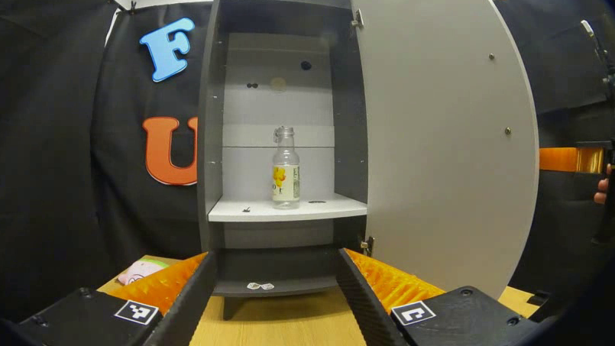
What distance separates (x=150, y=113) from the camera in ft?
2.330

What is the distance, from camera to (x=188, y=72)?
2.420ft

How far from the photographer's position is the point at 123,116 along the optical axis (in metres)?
0.678

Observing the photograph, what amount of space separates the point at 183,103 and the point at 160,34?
0.383 meters

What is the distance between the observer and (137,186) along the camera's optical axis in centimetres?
70.9

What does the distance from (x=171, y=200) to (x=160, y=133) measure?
0.270m

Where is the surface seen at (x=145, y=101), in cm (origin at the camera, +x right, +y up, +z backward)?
(-57.9, 28.1, -70.0)

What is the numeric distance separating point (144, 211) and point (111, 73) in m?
0.631

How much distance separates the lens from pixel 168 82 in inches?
28.34

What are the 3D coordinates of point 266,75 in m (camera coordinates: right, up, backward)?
(-0.109, 0.299, -0.610)

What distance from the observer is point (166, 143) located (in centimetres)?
73.6

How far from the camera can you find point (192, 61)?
0.739 metres

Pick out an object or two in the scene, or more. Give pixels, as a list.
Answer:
- clear bottle [285,168]

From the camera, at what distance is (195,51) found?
2.426 feet

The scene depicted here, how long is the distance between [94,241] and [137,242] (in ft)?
0.708
